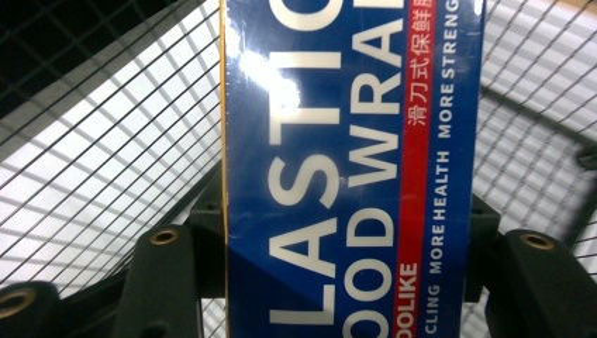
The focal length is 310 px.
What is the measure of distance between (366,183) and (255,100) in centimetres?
2.5

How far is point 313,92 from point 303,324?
4.4 centimetres

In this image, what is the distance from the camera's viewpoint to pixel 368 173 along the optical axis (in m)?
0.055

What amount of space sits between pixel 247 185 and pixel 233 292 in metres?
0.021

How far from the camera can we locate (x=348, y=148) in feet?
0.179

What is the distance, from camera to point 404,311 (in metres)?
0.059

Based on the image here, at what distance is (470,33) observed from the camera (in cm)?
5.2

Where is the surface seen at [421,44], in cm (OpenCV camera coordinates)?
(2.1, -2.2, 5.2)

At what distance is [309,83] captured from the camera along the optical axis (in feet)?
0.173

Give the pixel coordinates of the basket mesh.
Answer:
(85,141)

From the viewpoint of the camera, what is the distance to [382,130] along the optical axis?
0.054 m

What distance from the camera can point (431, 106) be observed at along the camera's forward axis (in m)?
0.054

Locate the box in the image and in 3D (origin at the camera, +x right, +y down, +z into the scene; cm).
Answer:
(352, 141), at (1.0, -0.5, 5.4)

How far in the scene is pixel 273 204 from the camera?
5.6 cm

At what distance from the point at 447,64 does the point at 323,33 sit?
0.88 inches

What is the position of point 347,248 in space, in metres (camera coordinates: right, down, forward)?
(0.009, 0.015, 0.057)
